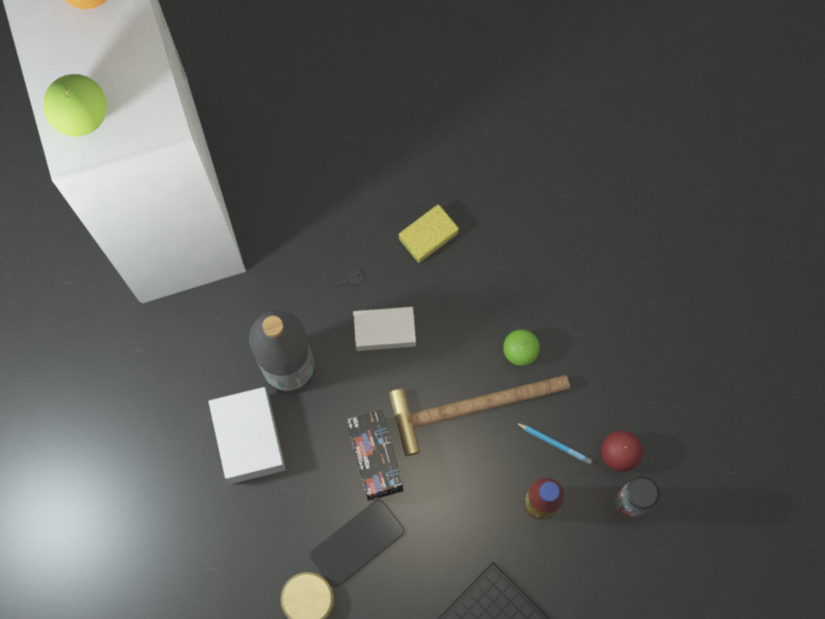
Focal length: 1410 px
[request] Checking: how far is the box @ column 375, row 455 from my camera right now, in feet?
[reply] ~7.5 ft
[request] Pixel column 414, row 359 is how far from the camera, in feet?
[reply] ~7.9 ft
[request] Range to pixel column 632, row 496, in feet?
[reply] ~7.3 ft
[request] Distance from the bottle @ column 283, row 352 to the box @ column 375, row 455, in feet?
[reply] ~0.9 ft
[request] Please compare the bottle @ column 283, row 352 and pixel column 523, row 84 and say which is nearer to the camera.
[reply] the bottle @ column 283, row 352
